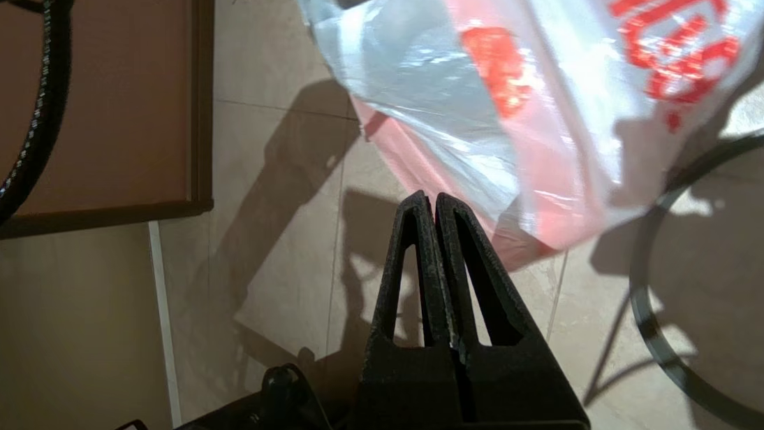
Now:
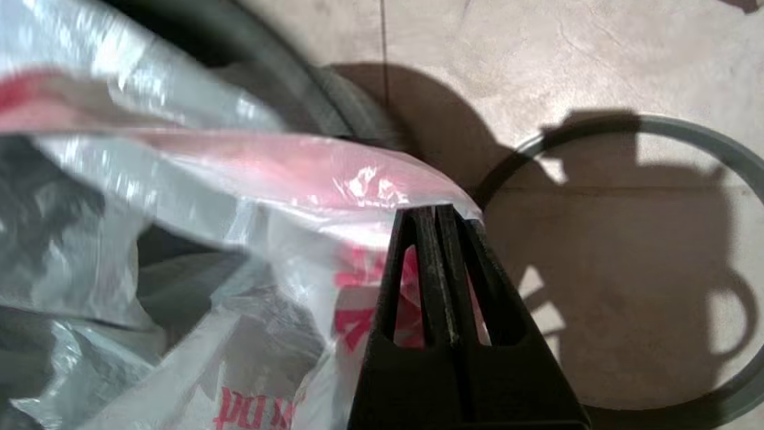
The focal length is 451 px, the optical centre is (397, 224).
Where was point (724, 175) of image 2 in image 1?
out of view
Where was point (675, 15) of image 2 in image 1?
out of view
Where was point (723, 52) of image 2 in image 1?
out of view
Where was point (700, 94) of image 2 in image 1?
out of view
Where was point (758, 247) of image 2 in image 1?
out of view
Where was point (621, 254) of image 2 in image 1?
out of view
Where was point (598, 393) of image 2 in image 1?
out of view
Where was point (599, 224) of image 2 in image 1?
out of view
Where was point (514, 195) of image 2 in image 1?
[725, 182]
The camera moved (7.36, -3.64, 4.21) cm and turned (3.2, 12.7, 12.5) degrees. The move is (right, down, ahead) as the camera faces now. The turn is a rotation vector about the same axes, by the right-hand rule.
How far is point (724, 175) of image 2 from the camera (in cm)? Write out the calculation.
In image 1: out of view, so can't triangulate
Depth by eye ≈ 31.4 cm
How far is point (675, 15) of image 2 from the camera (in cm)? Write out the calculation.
In image 1: out of view, so can't triangulate
Depth by eye ≈ 30.6 cm
